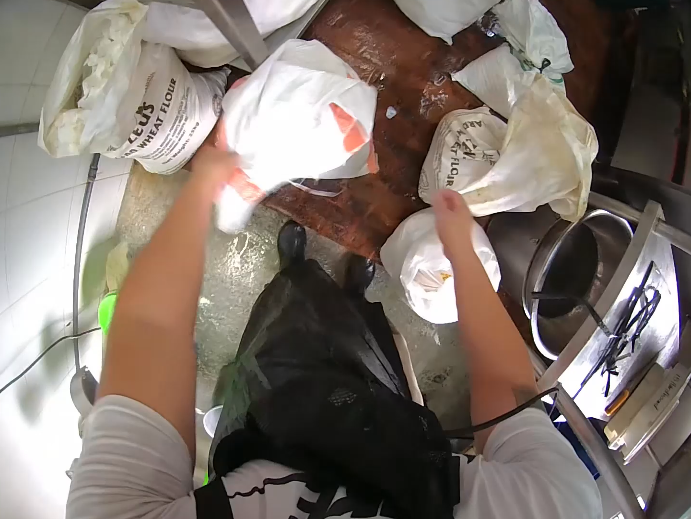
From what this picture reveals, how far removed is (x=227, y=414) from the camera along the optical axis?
42.8 centimetres

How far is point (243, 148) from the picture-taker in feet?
1.710

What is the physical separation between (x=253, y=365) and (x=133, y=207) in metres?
0.975

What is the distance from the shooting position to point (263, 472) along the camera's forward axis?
0.630 feet

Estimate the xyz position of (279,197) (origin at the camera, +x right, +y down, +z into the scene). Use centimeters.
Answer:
(-21.7, -20.7, 95.3)

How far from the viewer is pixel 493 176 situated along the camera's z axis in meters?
0.611

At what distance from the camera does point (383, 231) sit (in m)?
1.012

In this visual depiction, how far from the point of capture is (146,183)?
3.183 ft

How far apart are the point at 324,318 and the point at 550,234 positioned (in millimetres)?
702

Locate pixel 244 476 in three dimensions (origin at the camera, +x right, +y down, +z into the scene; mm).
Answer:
(-82, 180, 186)

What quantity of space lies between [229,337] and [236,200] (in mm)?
977

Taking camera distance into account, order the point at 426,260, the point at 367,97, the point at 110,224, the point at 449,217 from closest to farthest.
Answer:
the point at 449,217 → the point at 367,97 → the point at 426,260 → the point at 110,224

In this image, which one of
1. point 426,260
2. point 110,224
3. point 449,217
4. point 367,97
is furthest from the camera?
point 110,224

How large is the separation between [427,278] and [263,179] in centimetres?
45.3

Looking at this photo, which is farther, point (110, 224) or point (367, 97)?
point (110, 224)

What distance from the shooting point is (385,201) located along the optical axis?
3.232 ft

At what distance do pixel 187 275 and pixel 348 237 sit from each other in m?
0.723

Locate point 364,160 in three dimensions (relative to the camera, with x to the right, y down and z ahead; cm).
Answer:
(6.0, -29.8, 85.5)

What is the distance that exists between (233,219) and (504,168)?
0.589 m

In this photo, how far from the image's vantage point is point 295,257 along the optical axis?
3.516 feet

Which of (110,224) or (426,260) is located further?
(110,224)

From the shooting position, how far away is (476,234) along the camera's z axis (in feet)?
2.387
